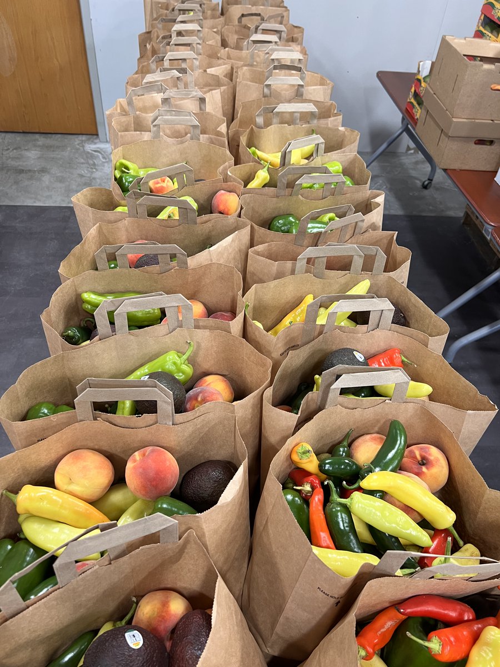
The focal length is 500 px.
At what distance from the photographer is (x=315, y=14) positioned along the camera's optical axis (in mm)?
3695

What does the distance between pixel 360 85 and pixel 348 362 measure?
3.68 meters

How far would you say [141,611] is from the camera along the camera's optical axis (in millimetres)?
778

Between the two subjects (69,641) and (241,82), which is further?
(241,82)

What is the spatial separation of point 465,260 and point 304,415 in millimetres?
2576

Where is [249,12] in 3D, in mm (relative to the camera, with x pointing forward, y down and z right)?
(2873, -1839, -2)

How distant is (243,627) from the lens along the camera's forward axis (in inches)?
30.5

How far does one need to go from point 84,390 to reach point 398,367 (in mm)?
654

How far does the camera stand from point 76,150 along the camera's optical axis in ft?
13.3

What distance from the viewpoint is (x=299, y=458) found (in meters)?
0.88

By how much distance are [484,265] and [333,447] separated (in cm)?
256

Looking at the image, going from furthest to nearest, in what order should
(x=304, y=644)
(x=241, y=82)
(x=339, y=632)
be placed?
(x=241, y=82) > (x=304, y=644) > (x=339, y=632)

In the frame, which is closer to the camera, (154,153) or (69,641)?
(69,641)

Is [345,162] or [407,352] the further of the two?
[345,162]

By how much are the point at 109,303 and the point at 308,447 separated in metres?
0.49

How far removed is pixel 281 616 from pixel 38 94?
4.39 metres

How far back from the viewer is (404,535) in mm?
809

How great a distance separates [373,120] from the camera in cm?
422

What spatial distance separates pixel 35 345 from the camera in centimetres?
239

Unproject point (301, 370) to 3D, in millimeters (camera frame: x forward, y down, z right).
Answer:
(1125, 83, 115)

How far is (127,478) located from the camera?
34.2 inches

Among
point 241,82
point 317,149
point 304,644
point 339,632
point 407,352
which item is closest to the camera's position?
point 339,632

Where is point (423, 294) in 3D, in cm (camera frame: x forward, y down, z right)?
(289, -22, 100)
